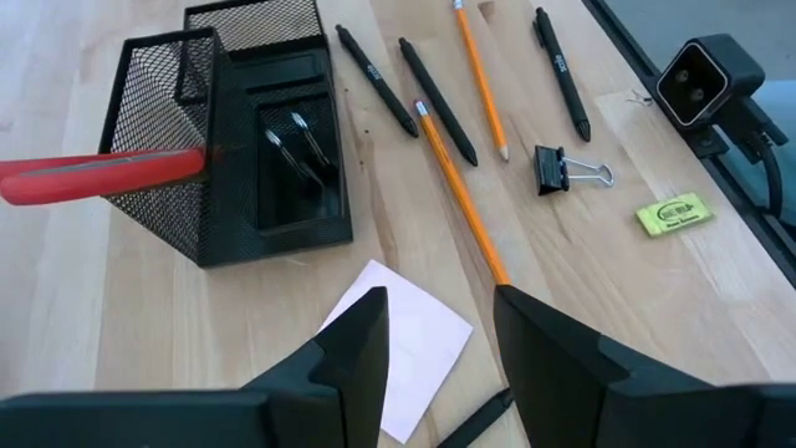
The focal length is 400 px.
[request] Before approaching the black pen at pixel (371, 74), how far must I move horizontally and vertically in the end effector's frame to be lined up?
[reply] Left by 3.6 centimetres, up by 6.1 centimetres.
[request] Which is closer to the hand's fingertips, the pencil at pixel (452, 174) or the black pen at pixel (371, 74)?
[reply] The pencil.
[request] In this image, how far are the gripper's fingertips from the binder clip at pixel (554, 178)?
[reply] Approx. 18.9 centimetres.
